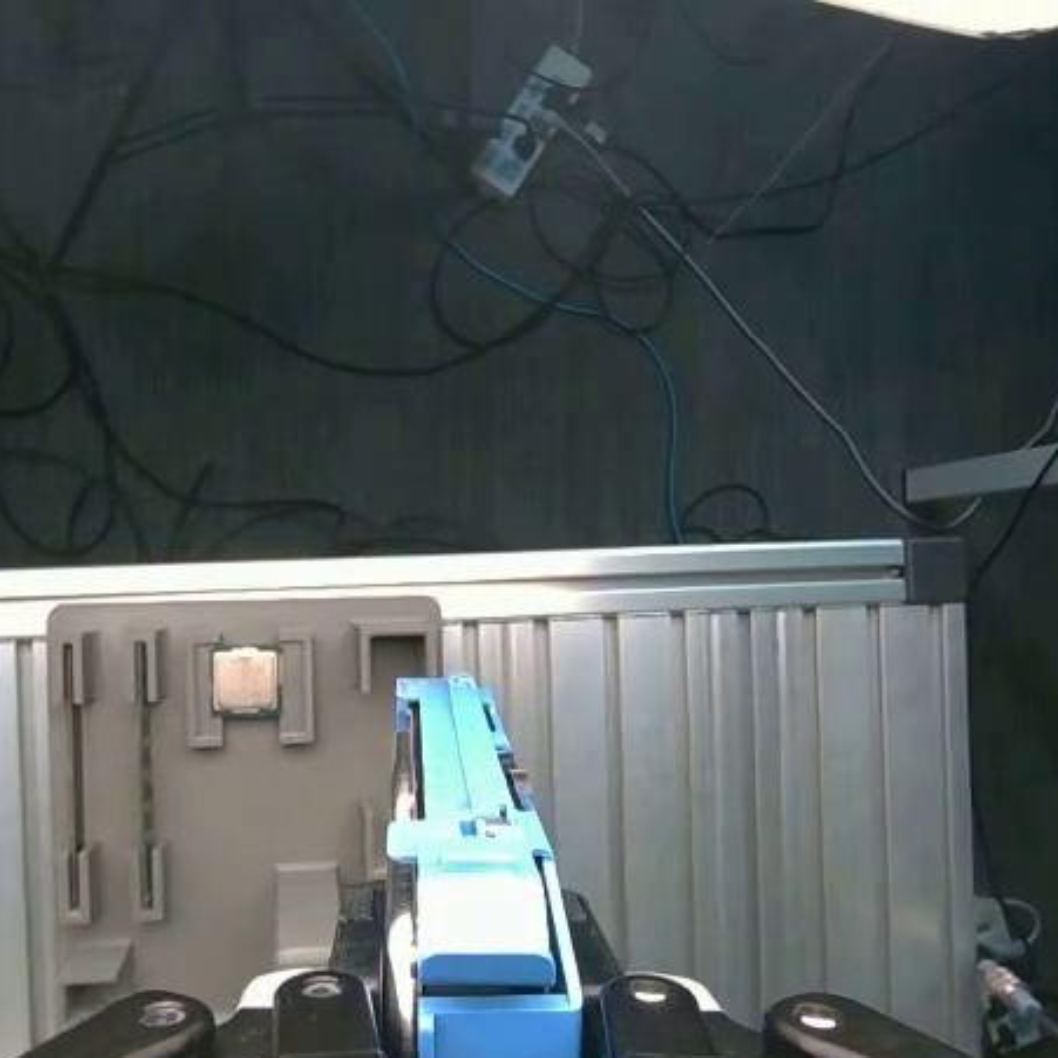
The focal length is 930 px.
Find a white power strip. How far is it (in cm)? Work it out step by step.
Pixel: (500, 170)
Opposite edges: (486, 190), (574, 57)
Apparent size = sqrt((574 - 486)^2 + (190 - 57)^2) = 159 px
Real size ≈ 24.2 cm
Distance from the camera = focal length * real size / apparent size = 930 * 24.2 / 159 = 141.5 cm
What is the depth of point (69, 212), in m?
1.292
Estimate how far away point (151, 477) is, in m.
1.301
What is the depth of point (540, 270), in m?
1.366
